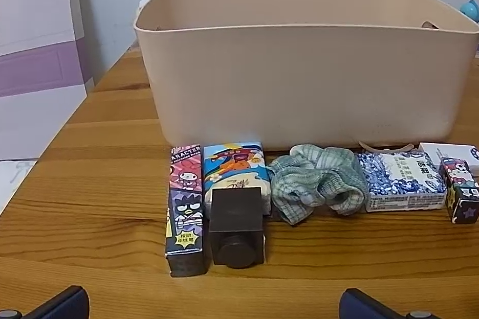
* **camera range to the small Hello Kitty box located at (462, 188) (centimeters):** 24.5
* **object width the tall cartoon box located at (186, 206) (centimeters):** 2.4
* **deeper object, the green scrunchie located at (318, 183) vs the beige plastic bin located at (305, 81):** beige plastic bin
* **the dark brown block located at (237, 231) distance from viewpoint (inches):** 8.9
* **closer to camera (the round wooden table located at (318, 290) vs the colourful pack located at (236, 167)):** round wooden table
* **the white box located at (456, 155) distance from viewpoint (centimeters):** 28.7
